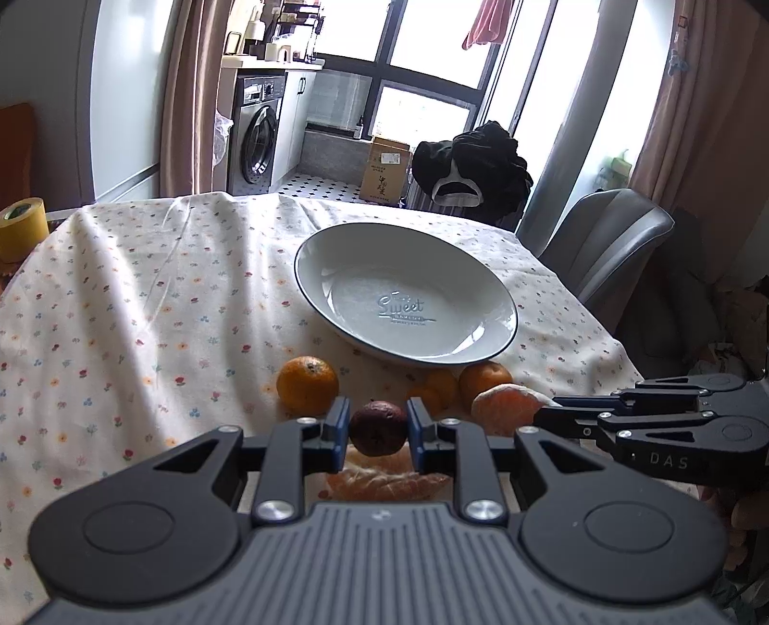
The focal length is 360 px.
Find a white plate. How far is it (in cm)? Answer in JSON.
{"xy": [409, 298], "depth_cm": 35.2}
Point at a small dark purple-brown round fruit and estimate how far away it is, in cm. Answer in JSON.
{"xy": [378, 431], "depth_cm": 13.4}
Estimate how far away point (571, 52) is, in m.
1.131
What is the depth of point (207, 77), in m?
0.884
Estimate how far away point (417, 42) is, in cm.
207.3
